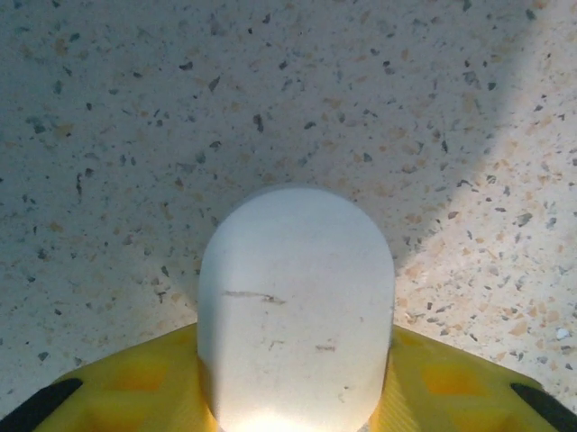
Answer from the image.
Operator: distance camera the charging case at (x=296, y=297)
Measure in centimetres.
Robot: 6.4 centimeters
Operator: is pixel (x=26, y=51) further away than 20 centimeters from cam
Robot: nope
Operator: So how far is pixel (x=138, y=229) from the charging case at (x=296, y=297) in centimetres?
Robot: 5.0 centimeters
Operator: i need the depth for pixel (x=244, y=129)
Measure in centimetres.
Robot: 8.8 centimeters
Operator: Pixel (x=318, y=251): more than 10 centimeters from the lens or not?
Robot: nope
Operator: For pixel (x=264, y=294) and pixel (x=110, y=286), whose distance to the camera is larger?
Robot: pixel (x=110, y=286)
